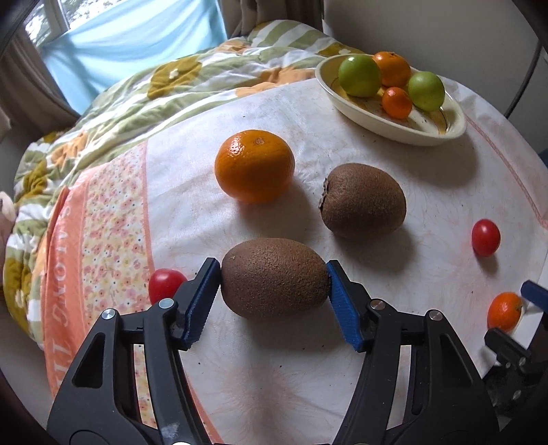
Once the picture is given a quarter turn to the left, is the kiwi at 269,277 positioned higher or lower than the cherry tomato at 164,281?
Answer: Higher.
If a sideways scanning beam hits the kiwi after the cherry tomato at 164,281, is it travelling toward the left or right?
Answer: Right.
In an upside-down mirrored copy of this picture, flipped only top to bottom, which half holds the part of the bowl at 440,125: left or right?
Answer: Right.
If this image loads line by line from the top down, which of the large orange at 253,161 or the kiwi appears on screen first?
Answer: The large orange.
